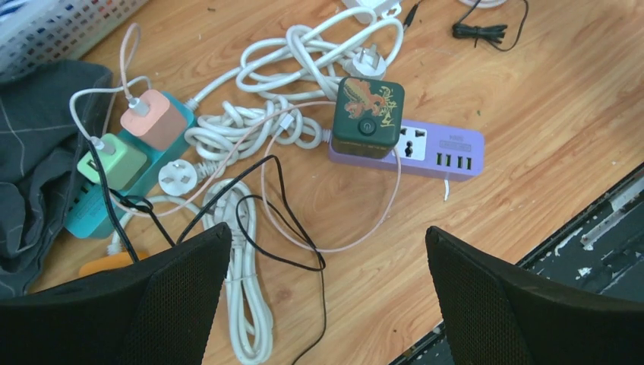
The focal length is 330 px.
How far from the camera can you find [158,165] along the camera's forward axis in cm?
32.3

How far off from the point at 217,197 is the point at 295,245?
0.094 m

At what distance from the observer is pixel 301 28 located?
1.143 ft

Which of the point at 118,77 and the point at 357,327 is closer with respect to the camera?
the point at 357,327

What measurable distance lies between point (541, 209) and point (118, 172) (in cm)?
42.5

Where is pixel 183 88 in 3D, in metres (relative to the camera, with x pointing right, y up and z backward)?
(-0.161, 0.108, -0.363)

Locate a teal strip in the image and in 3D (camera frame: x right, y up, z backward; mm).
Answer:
(87,210), at (-225, -23, -304)

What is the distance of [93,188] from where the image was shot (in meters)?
0.308

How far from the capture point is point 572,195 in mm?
365

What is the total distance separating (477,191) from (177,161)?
0.312 m

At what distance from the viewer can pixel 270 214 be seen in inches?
13.29

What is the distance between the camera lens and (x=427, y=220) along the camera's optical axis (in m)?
0.352

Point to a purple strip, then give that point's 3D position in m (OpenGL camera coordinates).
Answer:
(445, 150), at (0.120, 0.036, -0.335)

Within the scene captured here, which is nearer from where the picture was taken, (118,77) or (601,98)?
(118,77)

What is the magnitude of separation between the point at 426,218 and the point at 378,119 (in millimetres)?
137

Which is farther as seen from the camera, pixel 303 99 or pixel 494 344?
pixel 303 99

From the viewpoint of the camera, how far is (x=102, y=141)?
0.847 feet

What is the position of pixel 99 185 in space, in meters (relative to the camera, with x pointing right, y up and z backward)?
(-0.217, 0.000, -0.308)

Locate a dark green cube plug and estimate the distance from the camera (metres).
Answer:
(368,114), 0.273 metres

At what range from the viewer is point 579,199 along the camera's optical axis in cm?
36.4
